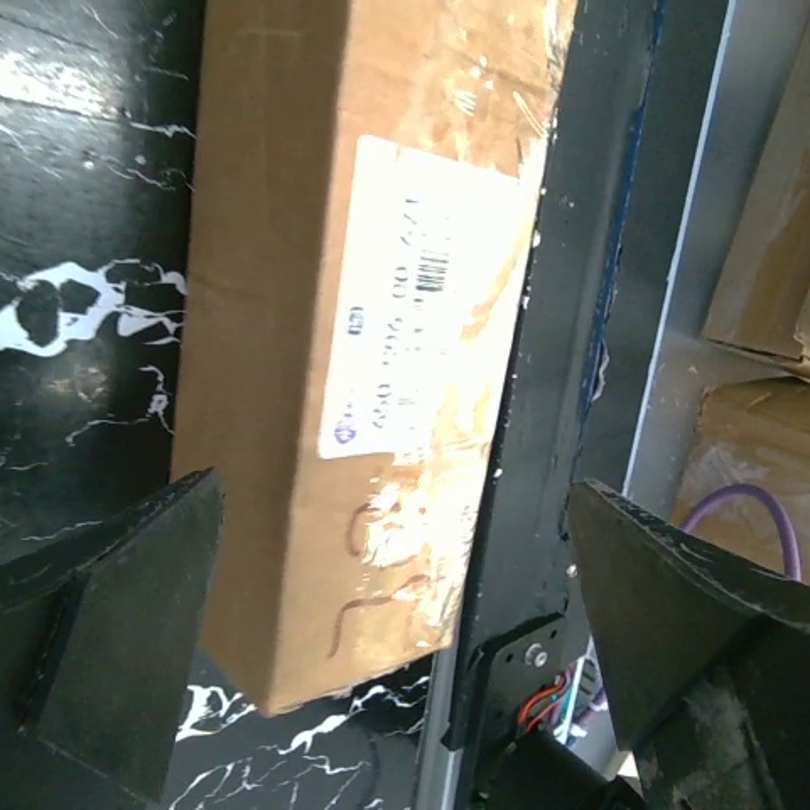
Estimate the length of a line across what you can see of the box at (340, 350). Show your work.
True size ≈ 9.6 cm
Edges: (185, 338), (506, 363)
Size in the image = √((506 - 185)² + (363 - 338)²) = 322 px
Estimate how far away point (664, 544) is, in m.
0.104
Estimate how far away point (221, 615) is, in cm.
18.5
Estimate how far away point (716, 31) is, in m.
0.332
